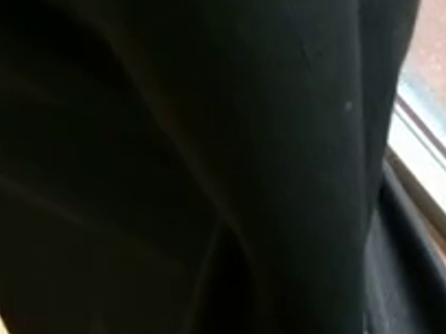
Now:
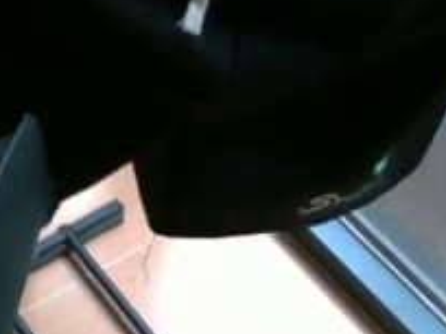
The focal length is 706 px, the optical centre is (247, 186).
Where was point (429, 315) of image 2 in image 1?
out of view
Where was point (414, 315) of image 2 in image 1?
out of view
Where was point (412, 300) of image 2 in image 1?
out of view
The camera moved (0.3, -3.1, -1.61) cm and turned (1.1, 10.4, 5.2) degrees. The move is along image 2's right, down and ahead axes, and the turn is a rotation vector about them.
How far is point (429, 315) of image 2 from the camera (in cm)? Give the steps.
Same point in image 1: out of view, so can't triangulate
Depth by eye ~ 122.2 cm
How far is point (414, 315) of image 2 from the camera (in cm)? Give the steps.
Same point in image 1: out of view, so can't triangulate
Depth by eye ~ 121.6 cm
